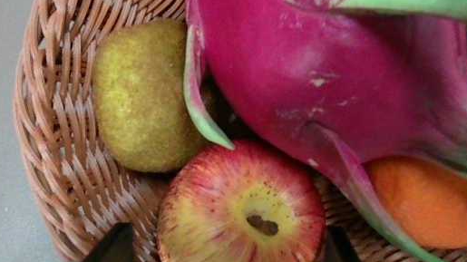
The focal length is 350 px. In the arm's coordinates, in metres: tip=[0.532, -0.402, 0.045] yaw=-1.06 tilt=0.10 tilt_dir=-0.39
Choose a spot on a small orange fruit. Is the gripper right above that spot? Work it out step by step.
Small orange fruit: at (430, 198)
Going straight down, the gripper lands at: (229, 248)
Offset right in the image ≈ 0.081 m
Offset up in the image ≈ 0.027 m
Image right, in the arm's axes = (cos(yaw), sin(yaw)) = (cos(-1.06), sin(-1.06)) = (0.489, -0.872)
Image up, in the arm's axes = (-sin(yaw), cos(yaw)) = (0.872, 0.489)
Move = offset right × image right + offset up × image up = 0.081 × (0.489, -0.872) + 0.027 × (0.872, 0.489) = (0.063, -0.057) m
New position = tip + move = (0.532, -0.402) + (0.063, -0.057) = (0.595, -0.459) m
Length of the move = √(0.063² + (-0.057)²) = 0.085 m
Lined up (within 0.02 m)? 0.085 ≥ 0.02, so no
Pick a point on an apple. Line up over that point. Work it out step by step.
Apple: at (227, 257)
Going straight down, the gripper lands at: (229, 248)
Offset right in the image ≈ -0.002 m
Offset up in the image ≈ 0.011 m, ignoring height (the point only appears below the landing spot because of the viewpoint)
Image right, in the arm's axes = (cos(yaw), sin(yaw)) = (cos(-1.06), sin(-1.06)) = (0.489, -0.872)
Image up, in the arm's axes = (-sin(yaw), cos(yaw)) = (0.872, 0.489)
Move = offset right × image right + offset up × image up = -0.002 × (0.489, -0.872) + 0.011 × (0.872, 0.489) = (0.009, 0.007) m
New position = tip + move = (0.532, -0.402) + (0.009, 0.007) = (0.541, -0.395) m
Length of the move = √(0.009² + 0.007²) = 0.011 m
Lined up before the move (within 0.02 m)? 0.011 < 0.02, so yes
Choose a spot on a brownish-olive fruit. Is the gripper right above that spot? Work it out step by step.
Brownish-olive fruit: at (145, 94)
Going straight down, the gripper lands at: (229, 248)
Offset right in the image ≈ -0.032 m
Offset up in the image ≈ 0.072 m
Image right, in the arm's axes = (cos(yaw), sin(yaw)) = (cos(-1.06), sin(-1.06)) = (0.489, -0.872)
Image up, in the arm's axes = (-sin(yaw), cos(yaw)) = (0.872, 0.489)
Move = offset right × image right + offset up × image up = -0.032 × (0.489, -0.872) + 0.072 × (0.872, 0.489) = (0.047, 0.063) m
New position = tip + move = (0.532, -0.402) + (0.047, 0.063) = (0.579, -0.339) m
Length of the move = √(0.047² + 0.063²) = 0.079 m
Lined up (within 0.02 m)? 0.079 ≥ 0.02, so no
